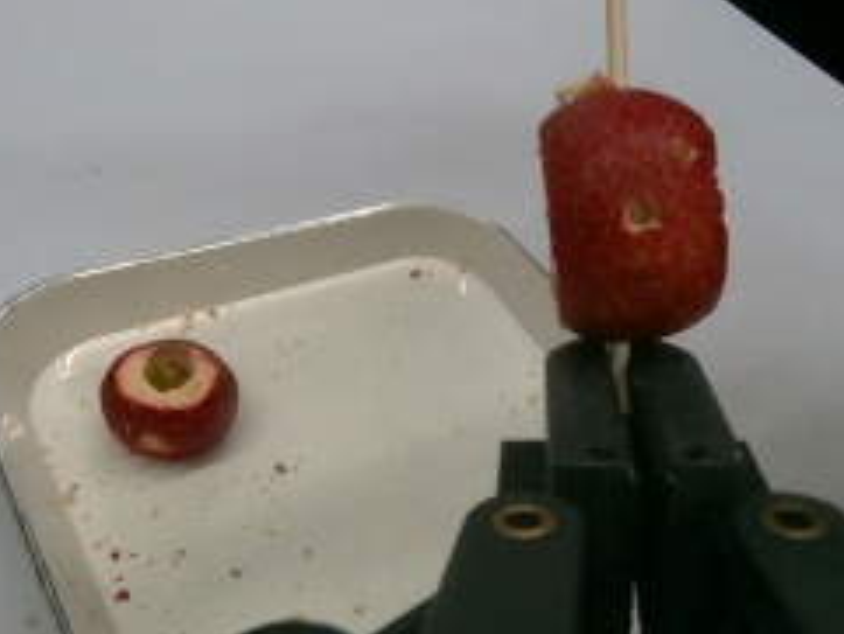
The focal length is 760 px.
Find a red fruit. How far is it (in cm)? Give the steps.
Position in the image: (166, 394)
Edge pixels: (168, 341), (168, 457)
Span in the image = 457 - 341 = 116 px
Actual span ≈ 2.8 cm
Depth = focal length * actual span / span in the image = 760 * 2.8 / 116 = 18.3 cm
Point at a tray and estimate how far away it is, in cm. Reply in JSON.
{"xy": [372, 313], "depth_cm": 23.1}
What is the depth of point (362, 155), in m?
0.290
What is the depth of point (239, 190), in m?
0.258
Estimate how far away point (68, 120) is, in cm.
25.9
